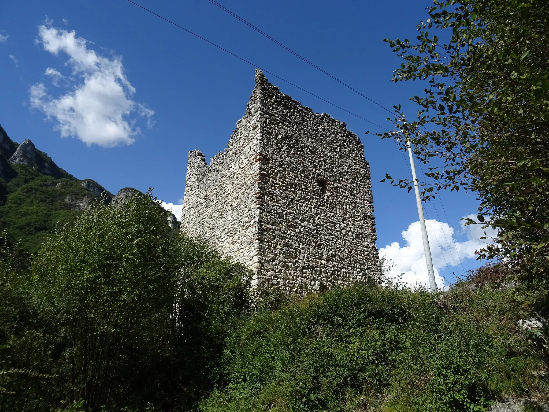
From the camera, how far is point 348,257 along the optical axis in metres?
12.0

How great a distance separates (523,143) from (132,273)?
7.06 metres

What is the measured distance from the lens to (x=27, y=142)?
4903 centimetres

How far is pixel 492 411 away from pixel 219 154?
11.2 m

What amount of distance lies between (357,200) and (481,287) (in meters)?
5.09

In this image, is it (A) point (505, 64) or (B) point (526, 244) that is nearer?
(B) point (526, 244)

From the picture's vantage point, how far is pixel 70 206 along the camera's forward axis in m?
33.8

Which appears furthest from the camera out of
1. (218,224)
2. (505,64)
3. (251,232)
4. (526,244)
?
(218,224)

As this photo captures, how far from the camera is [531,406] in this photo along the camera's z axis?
468 centimetres

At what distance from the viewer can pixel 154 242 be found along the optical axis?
27.6 ft

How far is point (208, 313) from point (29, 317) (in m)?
3.93

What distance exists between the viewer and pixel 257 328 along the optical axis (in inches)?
316

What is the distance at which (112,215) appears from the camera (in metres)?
8.21

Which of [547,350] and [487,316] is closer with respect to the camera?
[547,350]

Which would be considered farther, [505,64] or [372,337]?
[372,337]

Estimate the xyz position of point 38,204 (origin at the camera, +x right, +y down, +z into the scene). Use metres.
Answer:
(-21.30, -0.13, 31.34)

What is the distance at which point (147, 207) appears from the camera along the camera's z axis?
9.78 m

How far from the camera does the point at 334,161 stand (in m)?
13.1

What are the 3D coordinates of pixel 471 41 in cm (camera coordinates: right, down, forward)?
(299, -249, 527)

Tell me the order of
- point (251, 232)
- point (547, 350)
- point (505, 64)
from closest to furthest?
1. point (505, 64)
2. point (547, 350)
3. point (251, 232)

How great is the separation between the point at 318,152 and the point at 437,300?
21.0 feet

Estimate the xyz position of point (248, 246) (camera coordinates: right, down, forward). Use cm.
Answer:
(-77, 118, 1015)

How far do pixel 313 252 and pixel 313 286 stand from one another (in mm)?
1077
